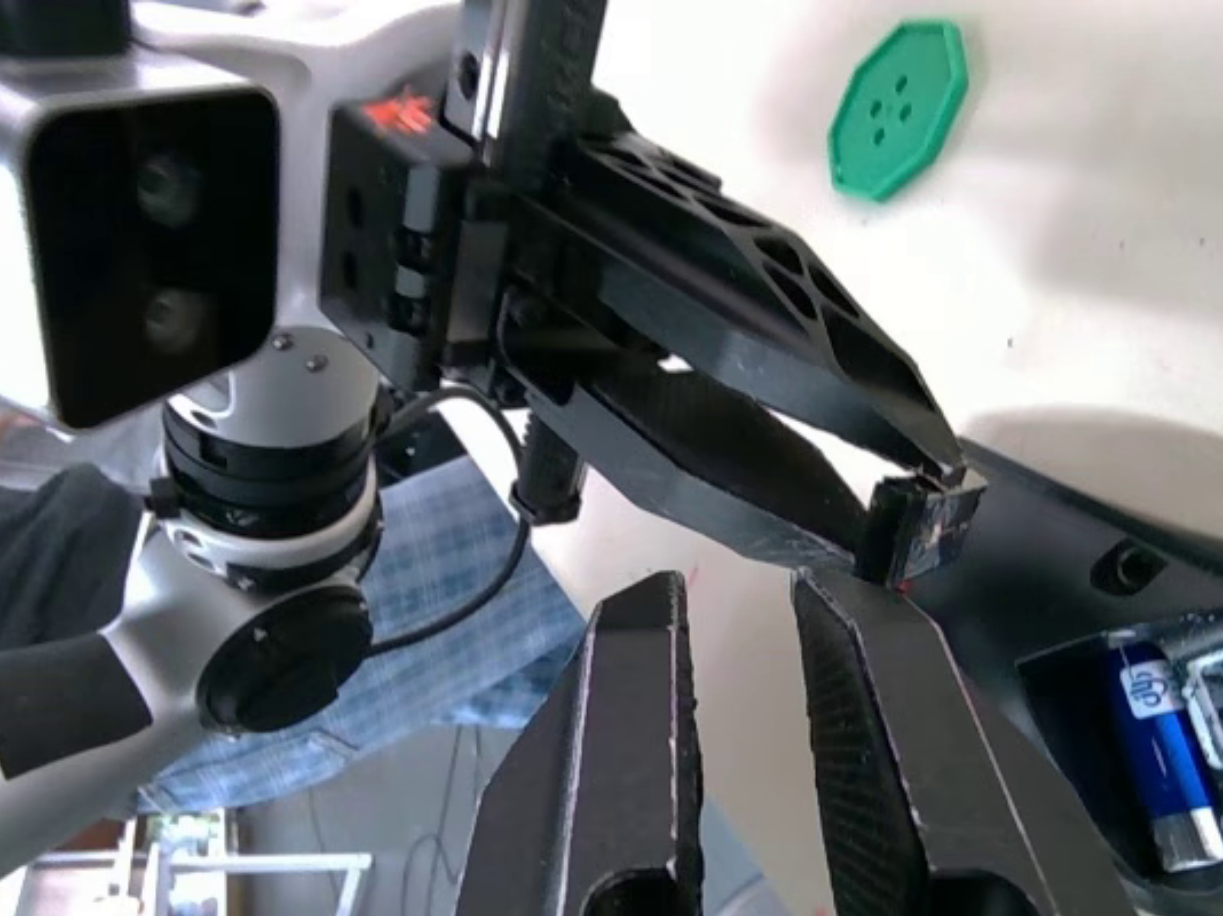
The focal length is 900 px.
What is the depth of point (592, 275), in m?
0.12
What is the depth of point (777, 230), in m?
0.12
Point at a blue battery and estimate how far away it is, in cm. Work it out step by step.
Position in the image: (1166, 768)
Edge pixels: (1128, 645), (1199, 867)
Apparent size = sqrt((1199 - 1128)^2 + (867 - 645)^2) = 233 px
True size ≈ 3.5 cm
Distance from the camera = focal length * true size / apparent size = 900 * 3.5 / 233 = 13.5 cm
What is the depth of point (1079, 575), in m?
0.15
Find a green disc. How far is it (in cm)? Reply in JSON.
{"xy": [908, 90], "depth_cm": 22.7}
